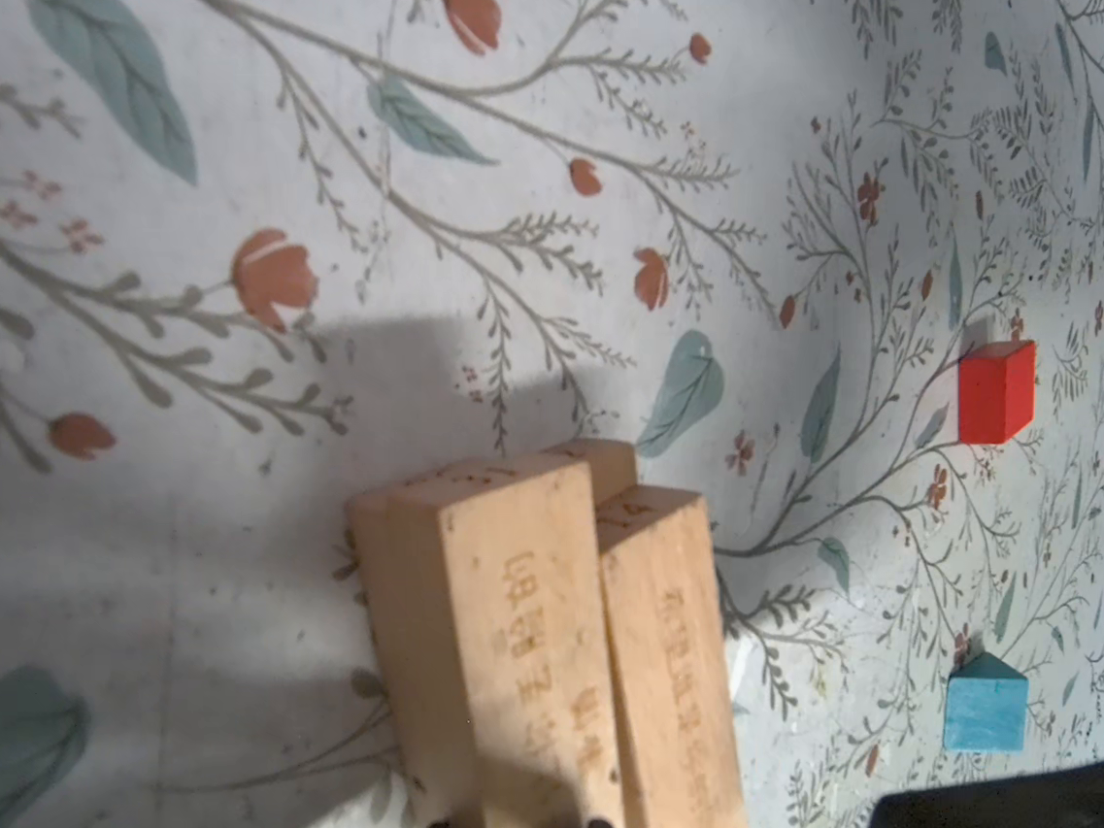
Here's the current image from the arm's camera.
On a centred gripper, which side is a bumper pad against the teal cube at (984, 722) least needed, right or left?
left
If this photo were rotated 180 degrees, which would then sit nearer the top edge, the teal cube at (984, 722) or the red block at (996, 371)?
the teal cube
